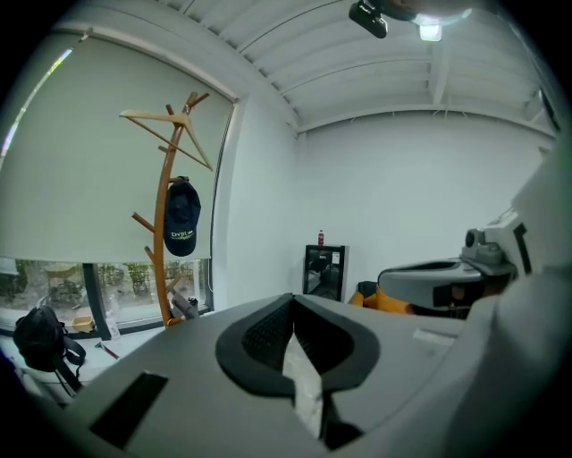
1. I'd like to know the distance between the spot at pixel x=316, y=115 and the spot at pixel x=383, y=115. I need it in centimeters.
They're about 95 cm apart.
2. Depth check: which is nearer the camera, the spot at pixel x=224, y=236 or the spot at pixel x=383, y=115?
The nearer one is the spot at pixel x=224, y=236.
3. Please report the distance between the lens and the spot at pixel x=195, y=300. I need it in centimeters.
Somewhere near 88 cm.
4. Would you say the spot at pixel x=316, y=115 lies more than 80 cm from where the camera is? Write 1 for yes and 0 for no.
1
5. Am I right that the spot at pixel x=279, y=343 is closer to the camera than the spot at pixel x=315, y=262, or not? Write 1 for yes and 0 for no.
1
6. What's the depth of the spot at pixel x=270, y=119 in this frame? I need it in centimeters.
135 cm.
7. Using depth, how far is the spot at pixel x=270, y=119 from the spot at pixel x=279, y=343? I need it in centimeters.
About 189 cm, straight-line.
8. Measure the spot at pixel x=224, y=236 to the spot at pixel x=195, y=300, straight line. I need it in centimeters.
Estimated: 58 cm.
